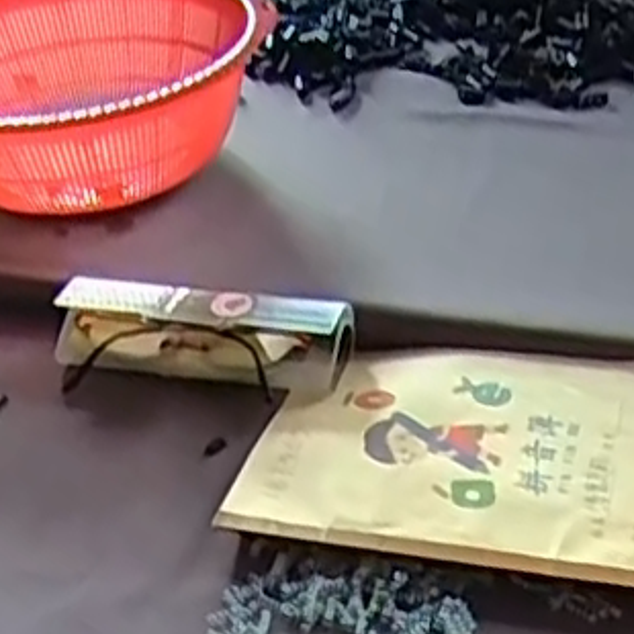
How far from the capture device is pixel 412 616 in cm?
46.0

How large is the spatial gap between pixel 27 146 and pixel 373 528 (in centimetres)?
35.5

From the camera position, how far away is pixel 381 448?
20.84 inches

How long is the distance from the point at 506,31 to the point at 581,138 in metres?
0.152

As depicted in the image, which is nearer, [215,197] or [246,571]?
[246,571]

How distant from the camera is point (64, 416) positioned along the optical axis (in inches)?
23.41

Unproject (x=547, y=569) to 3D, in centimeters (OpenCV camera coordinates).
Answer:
(9.3, 10.2, 46.1)

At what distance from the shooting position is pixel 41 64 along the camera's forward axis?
2.832 ft

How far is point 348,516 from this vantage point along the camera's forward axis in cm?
49.2

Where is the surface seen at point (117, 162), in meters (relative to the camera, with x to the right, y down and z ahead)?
(-0.122, -0.094, 0.722)

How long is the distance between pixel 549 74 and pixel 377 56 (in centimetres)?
13.7

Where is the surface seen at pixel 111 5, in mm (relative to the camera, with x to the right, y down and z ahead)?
(-142, -214, 823)

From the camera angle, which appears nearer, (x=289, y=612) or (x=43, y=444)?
(x=289, y=612)

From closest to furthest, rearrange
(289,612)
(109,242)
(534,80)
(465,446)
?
(289,612) < (465,446) < (109,242) < (534,80)

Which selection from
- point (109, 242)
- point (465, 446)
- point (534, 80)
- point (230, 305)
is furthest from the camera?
point (534, 80)

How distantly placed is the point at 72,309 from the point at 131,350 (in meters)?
0.046

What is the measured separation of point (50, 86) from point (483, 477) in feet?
1.716

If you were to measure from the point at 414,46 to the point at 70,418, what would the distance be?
0.438m

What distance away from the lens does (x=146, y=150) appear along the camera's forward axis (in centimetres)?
71.3

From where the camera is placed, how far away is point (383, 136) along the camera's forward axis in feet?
2.595

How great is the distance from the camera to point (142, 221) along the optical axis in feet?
2.371

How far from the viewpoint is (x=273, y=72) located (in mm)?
876

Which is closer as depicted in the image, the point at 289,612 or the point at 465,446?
the point at 289,612
